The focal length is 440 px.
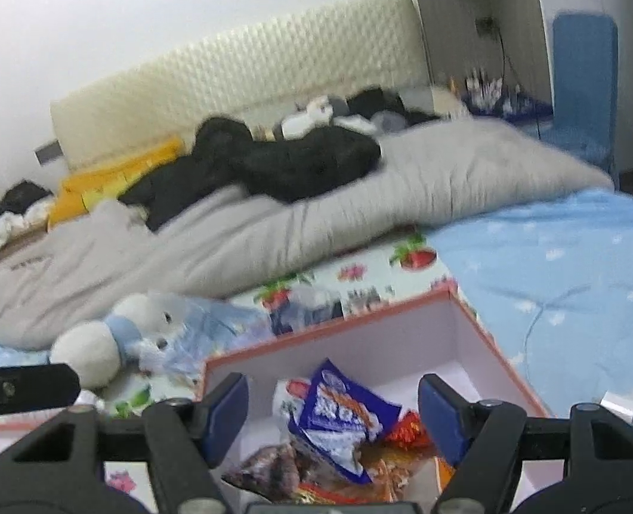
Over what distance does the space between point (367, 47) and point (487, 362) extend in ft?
5.91

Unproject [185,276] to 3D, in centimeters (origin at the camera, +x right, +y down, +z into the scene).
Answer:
(-24.5, 3.5, 80.6)

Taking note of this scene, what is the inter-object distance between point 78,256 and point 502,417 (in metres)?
1.22

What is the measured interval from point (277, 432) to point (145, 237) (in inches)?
28.11

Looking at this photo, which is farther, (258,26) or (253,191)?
(258,26)

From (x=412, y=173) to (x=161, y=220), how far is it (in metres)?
0.62

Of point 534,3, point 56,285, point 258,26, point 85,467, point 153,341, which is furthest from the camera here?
point 258,26

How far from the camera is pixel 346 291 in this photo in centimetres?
75.9

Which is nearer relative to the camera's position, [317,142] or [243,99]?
[317,142]

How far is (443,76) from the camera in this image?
6.456ft

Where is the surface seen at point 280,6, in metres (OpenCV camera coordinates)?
(-0.177, -1.167, 1.828)

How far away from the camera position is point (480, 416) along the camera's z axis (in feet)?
0.30

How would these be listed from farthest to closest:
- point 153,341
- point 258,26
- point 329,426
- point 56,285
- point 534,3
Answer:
point 258,26 → point 534,3 → point 56,285 → point 153,341 → point 329,426

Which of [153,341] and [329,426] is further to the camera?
[153,341]

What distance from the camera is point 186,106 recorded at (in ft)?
6.27

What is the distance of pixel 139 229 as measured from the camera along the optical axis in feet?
3.66

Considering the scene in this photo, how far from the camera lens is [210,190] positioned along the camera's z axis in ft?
3.44

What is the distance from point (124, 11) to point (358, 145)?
154.2 cm

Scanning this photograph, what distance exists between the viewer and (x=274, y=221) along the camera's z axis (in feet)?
2.88

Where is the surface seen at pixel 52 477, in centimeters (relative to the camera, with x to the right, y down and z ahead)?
(-4.3, 3.5, 5.6)

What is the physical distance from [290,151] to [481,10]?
57.79 inches

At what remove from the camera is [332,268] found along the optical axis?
2.750 ft

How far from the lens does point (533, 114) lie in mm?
1682
